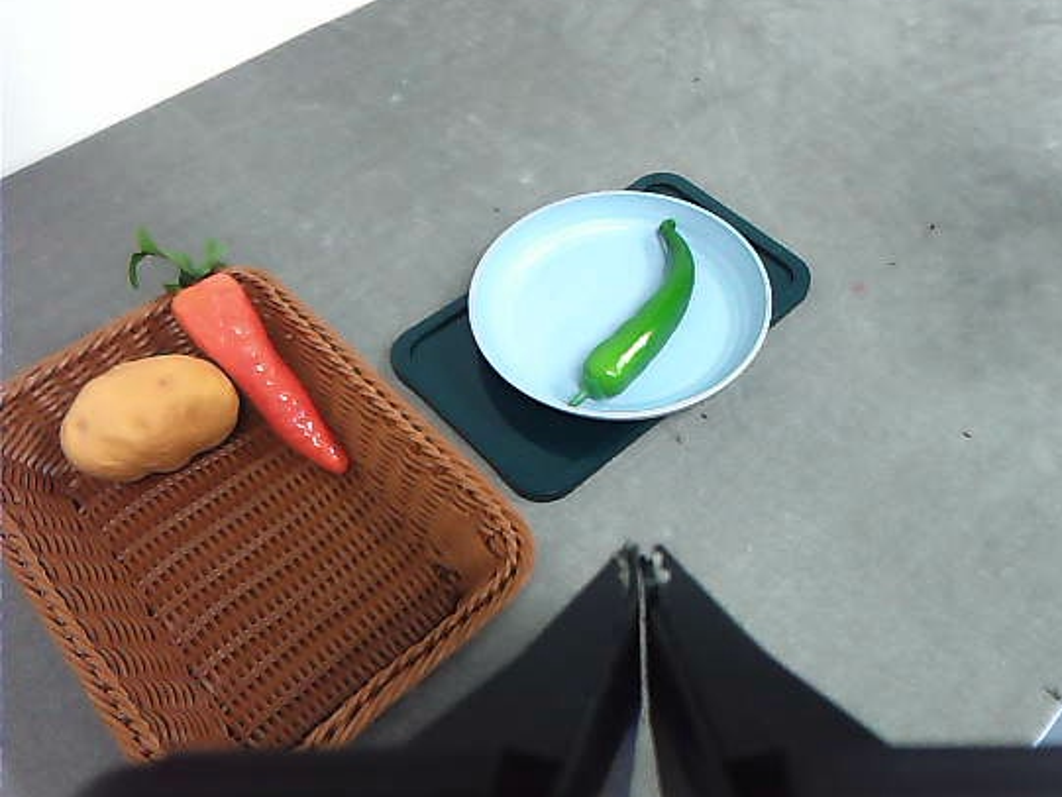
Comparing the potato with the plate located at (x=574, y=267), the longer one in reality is the plate.
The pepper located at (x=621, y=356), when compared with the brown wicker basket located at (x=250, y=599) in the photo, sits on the right.
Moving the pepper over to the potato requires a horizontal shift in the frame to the left.
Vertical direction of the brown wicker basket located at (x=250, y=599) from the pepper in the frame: down
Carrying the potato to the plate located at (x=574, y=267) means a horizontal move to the right in the frame.
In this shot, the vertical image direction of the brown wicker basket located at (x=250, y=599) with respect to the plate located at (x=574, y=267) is down.
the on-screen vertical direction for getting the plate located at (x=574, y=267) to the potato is down
